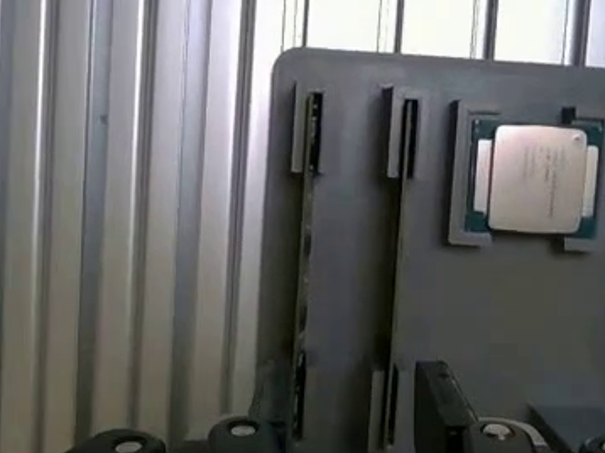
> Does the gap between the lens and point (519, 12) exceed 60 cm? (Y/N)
N
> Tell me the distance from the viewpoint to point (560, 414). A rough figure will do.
28 cm.
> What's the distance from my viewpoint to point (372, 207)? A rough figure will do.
That's 28 cm.
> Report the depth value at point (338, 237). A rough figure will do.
About 28 cm from the camera.
